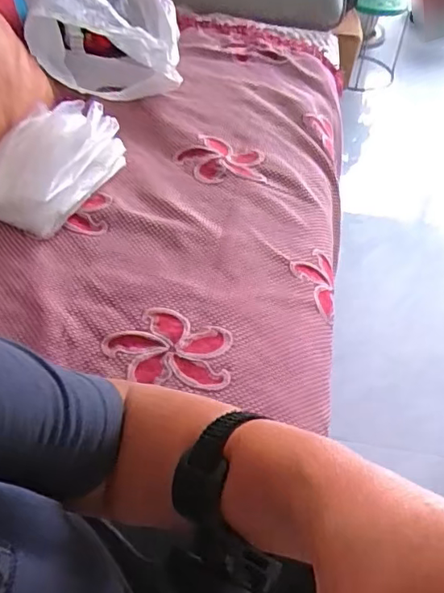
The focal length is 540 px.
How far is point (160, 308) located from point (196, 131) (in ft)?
1.305

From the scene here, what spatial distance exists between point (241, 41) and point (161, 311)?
74.5cm

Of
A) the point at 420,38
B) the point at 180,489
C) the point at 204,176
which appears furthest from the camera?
the point at 420,38

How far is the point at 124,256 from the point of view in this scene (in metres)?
0.771

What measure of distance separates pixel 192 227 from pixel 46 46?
459 millimetres

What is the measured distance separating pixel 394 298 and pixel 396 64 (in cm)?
117.7

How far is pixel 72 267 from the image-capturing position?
2.469 ft

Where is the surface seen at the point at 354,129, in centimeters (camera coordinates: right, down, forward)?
(54.0, -67.0, 226.6)

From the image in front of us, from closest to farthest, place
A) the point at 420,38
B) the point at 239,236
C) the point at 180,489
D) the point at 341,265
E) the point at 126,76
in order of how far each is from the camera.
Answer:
the point at 180,489
the point at 239,236
the point at 126,76
the point at 341,265
the point at 420,38

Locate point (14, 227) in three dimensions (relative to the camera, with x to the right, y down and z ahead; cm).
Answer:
(-29.0, -9.5, 78.0)

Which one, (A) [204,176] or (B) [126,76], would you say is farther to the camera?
(B) [126,76]

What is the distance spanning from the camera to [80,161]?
2.642 feet

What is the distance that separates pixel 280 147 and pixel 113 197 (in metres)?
0.334

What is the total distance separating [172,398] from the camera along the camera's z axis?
1.064 ft

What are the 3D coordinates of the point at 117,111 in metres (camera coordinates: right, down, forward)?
(-0.180, -0.315, 0.977)

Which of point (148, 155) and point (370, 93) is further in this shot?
point (370, 93)

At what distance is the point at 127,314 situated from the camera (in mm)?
707

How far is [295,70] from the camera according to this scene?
3.796 ft

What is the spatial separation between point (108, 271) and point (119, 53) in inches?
19.92

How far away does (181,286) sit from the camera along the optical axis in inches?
29.33

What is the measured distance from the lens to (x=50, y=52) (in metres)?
1.002

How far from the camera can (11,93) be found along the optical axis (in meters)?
0.885

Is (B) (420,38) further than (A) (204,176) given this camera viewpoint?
Yes
